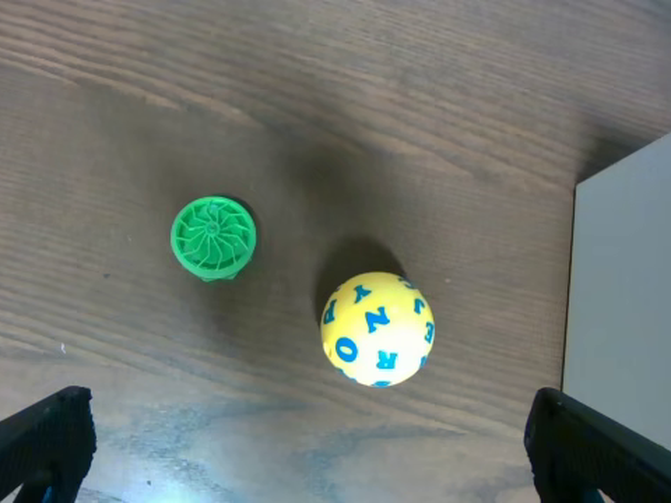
how far left-right is the yellow ball at x=376, y=326 relative to the hand
In centimeters, please.
Answer: right 3.8
How much left-right adjustment before the fingers are lined up with the green toy at x=214, y=229, in centimeters?
Answer: left 5.5
what is distance of the yellow ball at x=376, y=326 to the camera
In centimeters, please. Leave out the unit.
Answer: 24.0
How far ahead of the fingertips is the green toy at x=214, y=229, measured along the gripper's pointing direction, in centimeters? Leave out the unit.
Answer: 18.6
